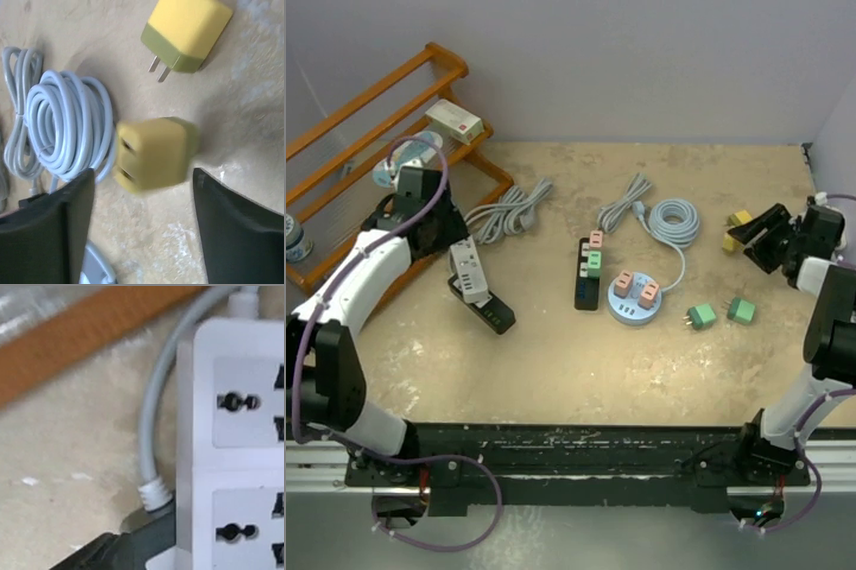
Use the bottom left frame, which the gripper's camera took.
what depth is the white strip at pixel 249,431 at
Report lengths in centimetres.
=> 20.8cm.
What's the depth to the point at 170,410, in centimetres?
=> 26.8cm.
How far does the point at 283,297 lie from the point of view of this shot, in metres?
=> 0.263m.
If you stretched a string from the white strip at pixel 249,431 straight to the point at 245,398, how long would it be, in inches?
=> 0.5in.
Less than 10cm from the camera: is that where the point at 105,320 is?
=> No.
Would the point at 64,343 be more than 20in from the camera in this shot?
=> No.
